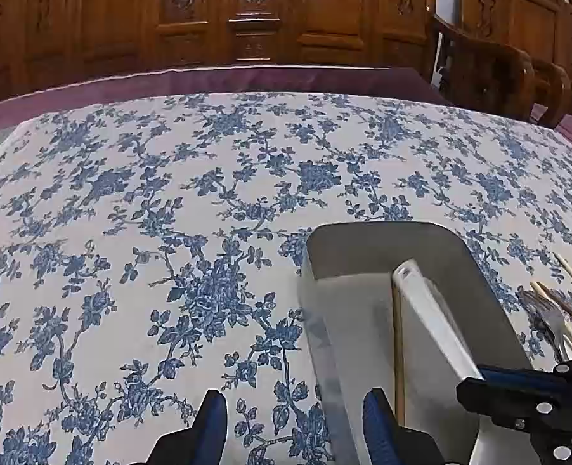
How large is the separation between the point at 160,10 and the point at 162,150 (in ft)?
2.95

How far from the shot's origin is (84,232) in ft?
1.11

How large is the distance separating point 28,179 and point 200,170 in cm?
23.2

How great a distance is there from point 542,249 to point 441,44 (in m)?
1.00

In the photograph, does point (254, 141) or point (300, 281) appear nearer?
point (300, 281)

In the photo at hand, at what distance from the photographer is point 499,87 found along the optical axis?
31.93 inches

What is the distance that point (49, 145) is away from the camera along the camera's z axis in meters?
0.49

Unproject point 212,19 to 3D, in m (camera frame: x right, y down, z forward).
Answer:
(-0.230, -0.686, 1.098)

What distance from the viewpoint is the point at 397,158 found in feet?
1.57

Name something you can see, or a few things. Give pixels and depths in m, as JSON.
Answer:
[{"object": "floral tablecloth", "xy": [94, 264], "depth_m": 0.308}]

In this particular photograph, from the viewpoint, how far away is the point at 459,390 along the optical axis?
16.4 cm

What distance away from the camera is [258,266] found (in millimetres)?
314

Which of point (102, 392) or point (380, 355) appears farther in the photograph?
point (380, 355)

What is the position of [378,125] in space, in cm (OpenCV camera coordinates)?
(13.3, -16.2, 55.2)

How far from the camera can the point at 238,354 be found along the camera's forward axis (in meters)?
0.25

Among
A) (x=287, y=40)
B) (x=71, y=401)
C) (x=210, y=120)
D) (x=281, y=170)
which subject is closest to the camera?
(x=71, y=401)

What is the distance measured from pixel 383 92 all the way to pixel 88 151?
32.13 inches

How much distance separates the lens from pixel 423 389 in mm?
232
